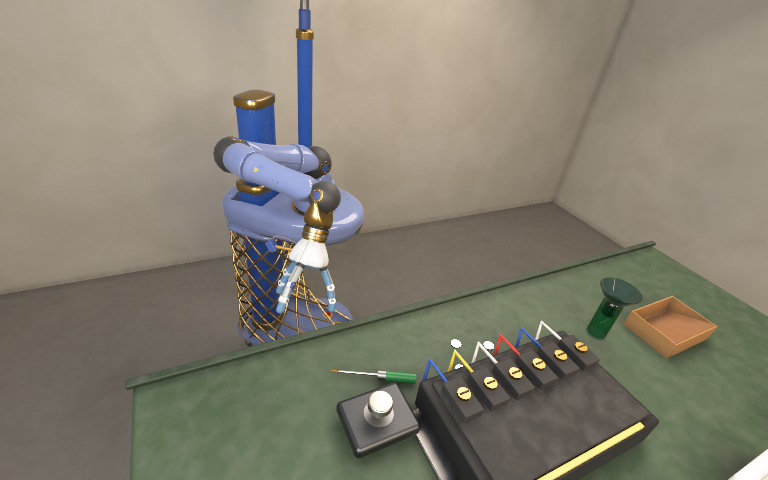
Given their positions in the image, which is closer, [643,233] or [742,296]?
[742,296]

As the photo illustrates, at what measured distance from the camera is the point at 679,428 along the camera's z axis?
99.9 centimetres

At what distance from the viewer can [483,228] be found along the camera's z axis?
3246mm

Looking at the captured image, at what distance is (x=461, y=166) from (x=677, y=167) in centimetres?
150.0

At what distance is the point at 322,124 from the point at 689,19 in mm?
2496

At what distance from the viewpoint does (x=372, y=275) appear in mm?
2592

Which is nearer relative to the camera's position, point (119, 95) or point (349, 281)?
point (119, 95)

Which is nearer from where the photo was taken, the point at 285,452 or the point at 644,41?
the point at 285,452

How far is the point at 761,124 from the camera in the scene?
7.686 ft

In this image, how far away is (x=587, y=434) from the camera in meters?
0.85

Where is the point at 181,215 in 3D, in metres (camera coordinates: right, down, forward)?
(-1.188, -0.144, 2.310)

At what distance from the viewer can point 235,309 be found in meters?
2.21

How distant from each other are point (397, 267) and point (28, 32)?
2154 mm

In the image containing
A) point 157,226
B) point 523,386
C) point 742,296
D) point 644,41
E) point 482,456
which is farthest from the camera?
point 644,41

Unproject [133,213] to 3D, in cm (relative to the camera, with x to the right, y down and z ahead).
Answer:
(-139.1, -14.7, 218.6)

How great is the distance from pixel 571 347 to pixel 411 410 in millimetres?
450

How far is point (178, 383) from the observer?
3.122 ft

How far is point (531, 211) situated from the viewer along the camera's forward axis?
3.59 m

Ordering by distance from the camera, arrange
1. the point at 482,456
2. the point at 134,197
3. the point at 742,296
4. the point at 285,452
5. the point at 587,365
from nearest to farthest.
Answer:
the point at 482,456 < the point at 285,452 < the point at 587,365 < the point at 134,197 < the point at 742,296

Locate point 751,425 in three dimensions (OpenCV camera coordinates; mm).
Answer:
(962, 485, 1030)

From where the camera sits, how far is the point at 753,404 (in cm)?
108.7

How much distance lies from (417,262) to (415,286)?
0.855 feet

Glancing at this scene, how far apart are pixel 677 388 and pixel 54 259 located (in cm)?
283.0
